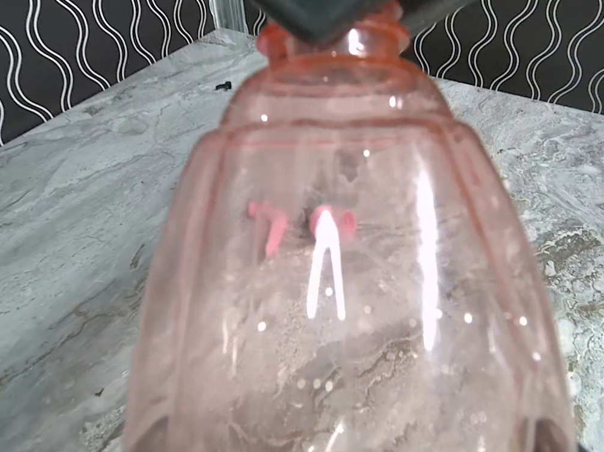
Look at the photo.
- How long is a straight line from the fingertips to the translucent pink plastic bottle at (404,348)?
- 41 millimetres
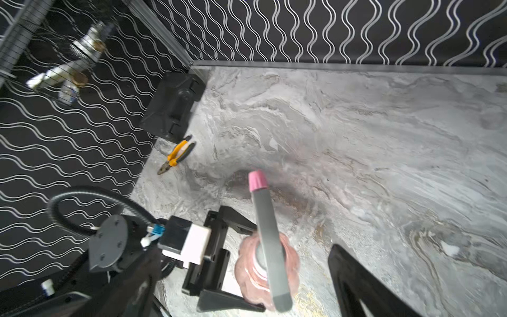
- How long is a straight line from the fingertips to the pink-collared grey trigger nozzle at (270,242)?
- 29 millimetres
